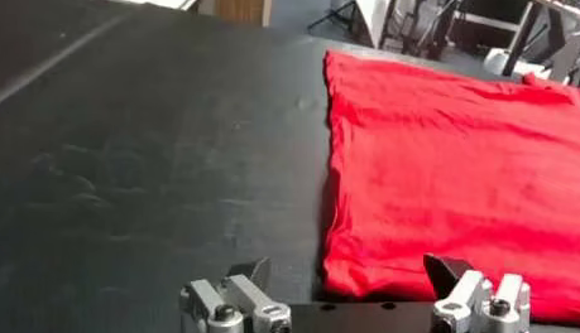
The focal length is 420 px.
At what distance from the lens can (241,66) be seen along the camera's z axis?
48.7 cm

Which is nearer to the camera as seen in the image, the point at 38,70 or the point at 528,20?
the point at 38,70

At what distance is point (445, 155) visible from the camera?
381mm

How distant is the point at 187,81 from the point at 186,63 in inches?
1.73

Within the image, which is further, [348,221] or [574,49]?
[574,49]

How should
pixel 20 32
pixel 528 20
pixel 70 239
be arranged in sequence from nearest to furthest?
pixel 70 239, pixel 20 32, pixel 528 20

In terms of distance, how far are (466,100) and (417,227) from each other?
0.922 feet

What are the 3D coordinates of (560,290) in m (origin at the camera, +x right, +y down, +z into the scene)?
(0.182, 0.084, 0.261)

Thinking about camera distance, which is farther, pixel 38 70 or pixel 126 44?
pixel 126 44

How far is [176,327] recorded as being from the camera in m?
0.208

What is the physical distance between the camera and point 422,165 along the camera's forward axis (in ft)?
1.183

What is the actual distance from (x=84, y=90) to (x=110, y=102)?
0.031 meters

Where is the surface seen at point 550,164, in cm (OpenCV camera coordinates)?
(26.0, -0.2, 38.9)

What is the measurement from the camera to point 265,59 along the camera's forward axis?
0.517 m

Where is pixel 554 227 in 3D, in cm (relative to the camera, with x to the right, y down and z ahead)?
(20.3, 4.7, 29.8)

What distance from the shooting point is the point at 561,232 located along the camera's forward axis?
0.292 metres

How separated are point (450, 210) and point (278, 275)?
149 millimetres

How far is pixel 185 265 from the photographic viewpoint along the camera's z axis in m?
0.240

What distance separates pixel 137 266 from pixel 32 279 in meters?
0.048

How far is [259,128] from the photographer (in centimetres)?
38.0

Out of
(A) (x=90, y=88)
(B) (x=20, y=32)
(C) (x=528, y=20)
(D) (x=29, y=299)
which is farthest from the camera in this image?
(C) (x=528, y=20)

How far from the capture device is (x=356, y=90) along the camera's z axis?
47.2cm

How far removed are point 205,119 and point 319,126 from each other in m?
0.105
